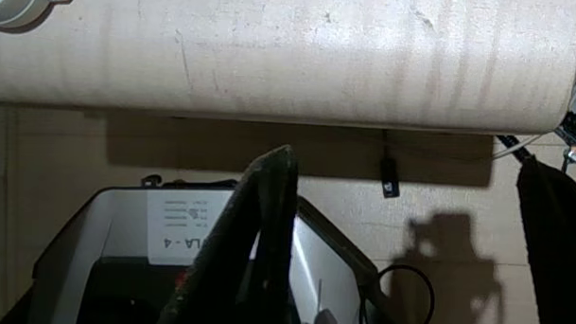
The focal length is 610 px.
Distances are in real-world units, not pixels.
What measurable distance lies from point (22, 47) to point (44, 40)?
1.2cm

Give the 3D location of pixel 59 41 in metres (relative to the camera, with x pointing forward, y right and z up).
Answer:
(0.307, -0.108, 0.057)

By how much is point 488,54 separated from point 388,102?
0.160 feet

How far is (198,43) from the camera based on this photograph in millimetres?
294

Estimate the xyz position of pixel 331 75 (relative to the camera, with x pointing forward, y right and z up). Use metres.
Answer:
(0.279, 0.020, 0.039)

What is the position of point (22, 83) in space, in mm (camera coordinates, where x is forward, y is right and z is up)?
(312, -127, 37)

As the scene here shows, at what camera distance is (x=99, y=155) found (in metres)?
1.108

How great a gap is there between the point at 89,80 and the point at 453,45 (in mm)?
171

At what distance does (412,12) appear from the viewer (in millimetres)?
272

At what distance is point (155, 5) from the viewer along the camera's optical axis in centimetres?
29.9

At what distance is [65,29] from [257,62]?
9.5 centimetres

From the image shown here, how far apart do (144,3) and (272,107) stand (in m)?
0.078

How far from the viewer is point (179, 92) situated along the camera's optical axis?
0.296 meters

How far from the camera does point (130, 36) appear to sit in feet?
0.986

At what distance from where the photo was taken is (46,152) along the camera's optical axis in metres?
1.123

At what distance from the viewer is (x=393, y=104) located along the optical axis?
27.5 cm

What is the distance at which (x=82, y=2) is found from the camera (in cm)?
30.6

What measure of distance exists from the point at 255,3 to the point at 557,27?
0.444 feet
